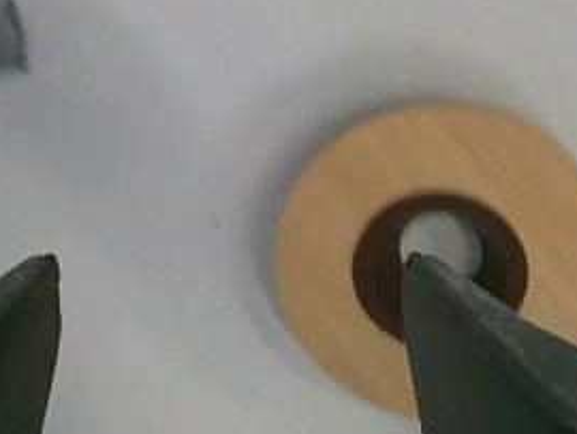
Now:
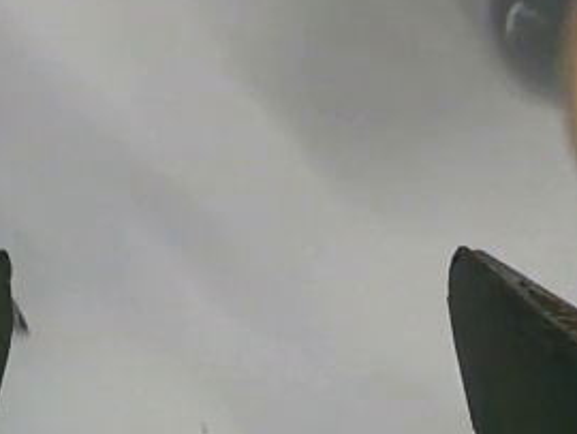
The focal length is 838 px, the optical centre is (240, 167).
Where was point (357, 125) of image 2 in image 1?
out of view
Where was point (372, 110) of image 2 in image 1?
out of view
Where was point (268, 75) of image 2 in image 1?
out of view
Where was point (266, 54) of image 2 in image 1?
out of view
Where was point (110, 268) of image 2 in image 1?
[124, 28]
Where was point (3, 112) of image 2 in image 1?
out of view
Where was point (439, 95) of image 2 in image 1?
out of view
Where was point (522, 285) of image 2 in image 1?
on the gripper
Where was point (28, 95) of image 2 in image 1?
out of view
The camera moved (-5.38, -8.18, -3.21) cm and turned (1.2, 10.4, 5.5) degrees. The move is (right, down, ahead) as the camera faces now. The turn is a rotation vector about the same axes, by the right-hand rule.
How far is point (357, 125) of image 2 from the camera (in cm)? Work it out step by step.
Match in image 1: out of view, so can't triangulate
Estimated depth ≈ 32.5 cm
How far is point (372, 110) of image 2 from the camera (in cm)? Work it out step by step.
Match in image 1: out of view, so can't triangulate
Estimated depth ≈ 32.3 cm
